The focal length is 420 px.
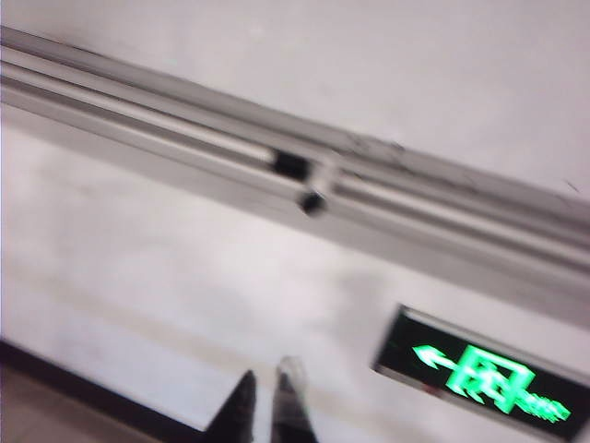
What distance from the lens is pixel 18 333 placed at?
1.108 meters

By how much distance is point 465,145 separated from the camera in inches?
13.08

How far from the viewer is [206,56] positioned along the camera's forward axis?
37.1 centimetres

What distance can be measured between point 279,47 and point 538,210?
245mm

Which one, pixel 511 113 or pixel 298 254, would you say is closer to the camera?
pixel 511 113

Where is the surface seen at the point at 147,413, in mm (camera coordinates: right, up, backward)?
(-388, -490, -1068)

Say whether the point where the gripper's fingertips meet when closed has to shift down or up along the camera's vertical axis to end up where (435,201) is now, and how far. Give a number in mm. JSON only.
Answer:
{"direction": "up", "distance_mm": 52}

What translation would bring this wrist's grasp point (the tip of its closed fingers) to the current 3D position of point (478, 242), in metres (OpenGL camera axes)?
(0.145, 0.020, -0.224)

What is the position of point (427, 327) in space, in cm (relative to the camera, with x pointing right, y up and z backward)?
(22.7, -19.1, -75.2)

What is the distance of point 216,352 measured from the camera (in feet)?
3.024

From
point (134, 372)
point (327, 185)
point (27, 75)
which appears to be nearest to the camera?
point (327, 185)

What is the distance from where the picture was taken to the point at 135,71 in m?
0.392

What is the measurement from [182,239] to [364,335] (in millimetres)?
401

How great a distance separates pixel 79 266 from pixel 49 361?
35.8cm

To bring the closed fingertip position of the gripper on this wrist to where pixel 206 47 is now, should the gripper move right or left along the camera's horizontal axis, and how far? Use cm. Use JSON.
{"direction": "left", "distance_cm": 7.2}

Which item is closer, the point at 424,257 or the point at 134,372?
the point at 424,257

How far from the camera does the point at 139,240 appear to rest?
866mm

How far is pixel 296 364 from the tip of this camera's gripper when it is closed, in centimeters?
81.8

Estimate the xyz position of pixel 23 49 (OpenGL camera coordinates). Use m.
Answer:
(-0.274, 0.169, -0.415)

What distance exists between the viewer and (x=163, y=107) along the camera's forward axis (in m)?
0.385

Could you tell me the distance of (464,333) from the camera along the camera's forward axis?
2.413 ft

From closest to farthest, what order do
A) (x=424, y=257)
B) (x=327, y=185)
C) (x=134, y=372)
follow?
(x=327, y=185), (x=424, y=257), (x=134, y=372)

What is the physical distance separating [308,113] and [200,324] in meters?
0.666

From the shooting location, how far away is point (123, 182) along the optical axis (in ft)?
2.717

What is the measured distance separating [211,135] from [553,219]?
11.43 inches

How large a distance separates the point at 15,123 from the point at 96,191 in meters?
0.221

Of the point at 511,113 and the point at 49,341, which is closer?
the point at 511,113
